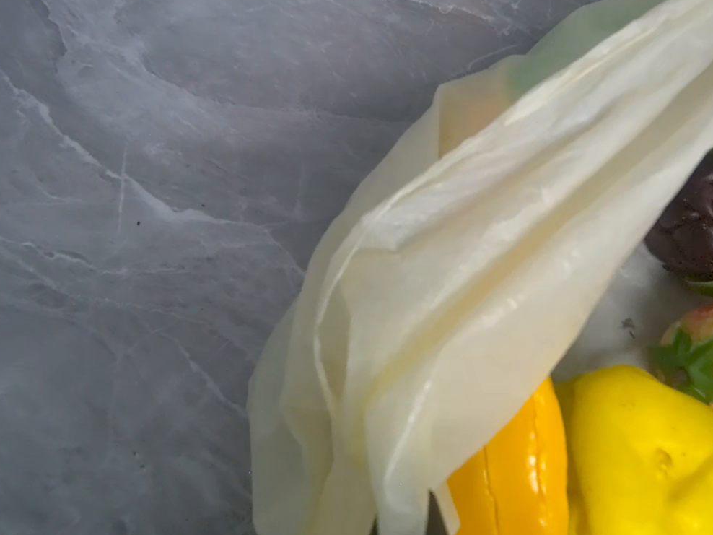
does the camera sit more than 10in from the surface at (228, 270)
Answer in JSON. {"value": false}
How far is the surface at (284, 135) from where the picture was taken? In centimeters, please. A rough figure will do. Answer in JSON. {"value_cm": 22}
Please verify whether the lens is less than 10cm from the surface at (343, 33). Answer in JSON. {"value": false}
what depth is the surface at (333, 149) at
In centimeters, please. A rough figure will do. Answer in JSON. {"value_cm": 22}
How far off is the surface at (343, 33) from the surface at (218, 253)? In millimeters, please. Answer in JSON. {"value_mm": 127}
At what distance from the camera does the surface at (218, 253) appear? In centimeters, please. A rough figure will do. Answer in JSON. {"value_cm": 20}
